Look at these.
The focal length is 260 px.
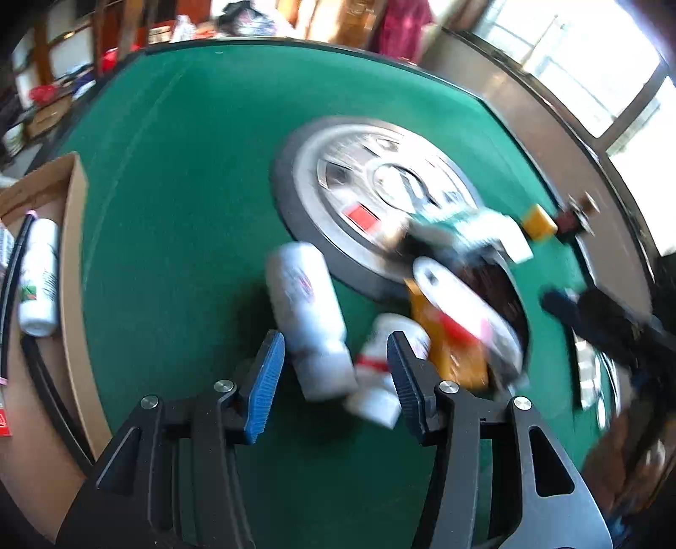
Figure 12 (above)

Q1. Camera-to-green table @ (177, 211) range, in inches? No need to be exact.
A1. 7 inches

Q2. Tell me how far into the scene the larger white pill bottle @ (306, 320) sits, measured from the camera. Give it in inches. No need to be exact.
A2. 5 inches

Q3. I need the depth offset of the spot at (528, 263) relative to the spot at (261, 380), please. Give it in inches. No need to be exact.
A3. 7 inches

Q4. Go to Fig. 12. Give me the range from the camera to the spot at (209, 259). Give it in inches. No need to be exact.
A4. 6 inches

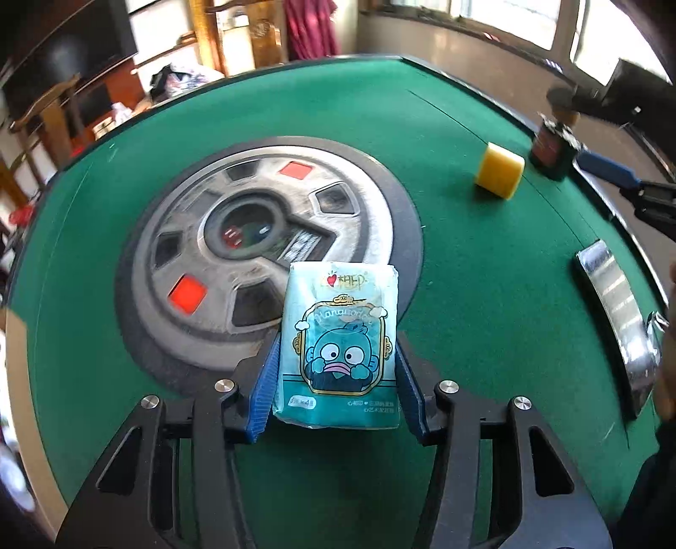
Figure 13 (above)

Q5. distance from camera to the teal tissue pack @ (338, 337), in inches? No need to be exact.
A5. 4 inches

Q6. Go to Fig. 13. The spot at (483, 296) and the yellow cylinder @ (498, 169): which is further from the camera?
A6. The yellow cylinder @ (498, 169)

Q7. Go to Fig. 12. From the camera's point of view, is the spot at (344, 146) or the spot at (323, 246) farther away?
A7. The spot at (344, 146)

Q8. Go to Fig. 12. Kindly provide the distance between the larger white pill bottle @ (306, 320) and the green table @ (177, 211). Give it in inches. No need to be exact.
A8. 5 inches

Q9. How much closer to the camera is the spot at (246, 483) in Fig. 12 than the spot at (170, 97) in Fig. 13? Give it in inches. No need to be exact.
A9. 39 inches

